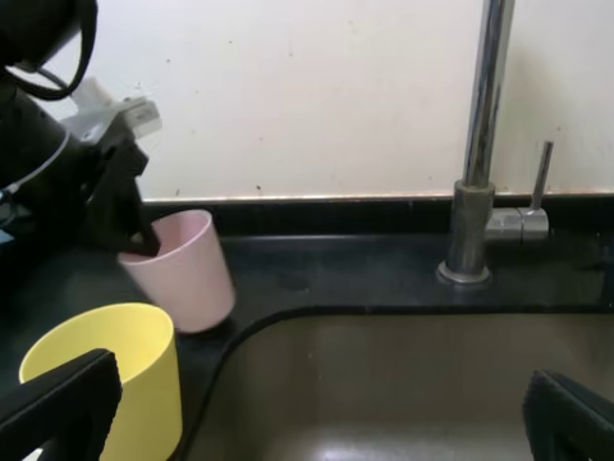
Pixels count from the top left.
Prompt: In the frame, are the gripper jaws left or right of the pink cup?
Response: Right.

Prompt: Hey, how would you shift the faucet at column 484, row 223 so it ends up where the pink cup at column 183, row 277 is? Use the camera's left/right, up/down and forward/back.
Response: Left by 24.7 cm, down by 4.1 cm, back by 7.5 cm.

